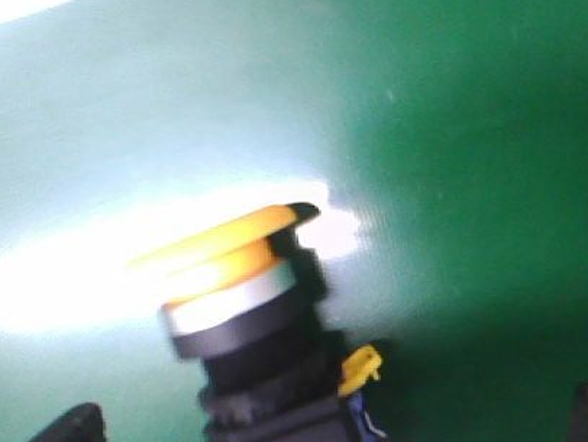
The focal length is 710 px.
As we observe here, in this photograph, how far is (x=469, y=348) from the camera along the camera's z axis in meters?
0.166

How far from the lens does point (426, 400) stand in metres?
0.168

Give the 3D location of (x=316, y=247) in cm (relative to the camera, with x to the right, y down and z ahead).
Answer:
(0.5, 0.6, 17.1)

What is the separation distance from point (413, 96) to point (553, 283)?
0.054 meters

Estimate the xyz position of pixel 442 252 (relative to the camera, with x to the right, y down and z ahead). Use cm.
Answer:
(3.5, 0.7, 16.6)

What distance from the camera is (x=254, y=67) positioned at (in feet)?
0.562

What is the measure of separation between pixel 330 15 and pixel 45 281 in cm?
9.6

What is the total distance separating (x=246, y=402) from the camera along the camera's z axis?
0.475 ft

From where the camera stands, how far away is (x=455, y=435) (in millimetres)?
167

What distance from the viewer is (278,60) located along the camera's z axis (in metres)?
0.170

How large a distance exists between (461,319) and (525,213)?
0.094 ft

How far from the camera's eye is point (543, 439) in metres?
0.164

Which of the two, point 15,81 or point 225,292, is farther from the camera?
point 15,81

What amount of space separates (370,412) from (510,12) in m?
0.098

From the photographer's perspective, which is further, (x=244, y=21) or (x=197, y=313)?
(x=244, y=21)

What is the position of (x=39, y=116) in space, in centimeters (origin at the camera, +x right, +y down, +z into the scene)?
(-6.2, -2.5, 18.0)

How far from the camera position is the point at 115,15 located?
0.578 feet

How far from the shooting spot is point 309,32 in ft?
0.554

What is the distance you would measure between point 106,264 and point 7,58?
5.5 cm

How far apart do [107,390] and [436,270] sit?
8.7cm
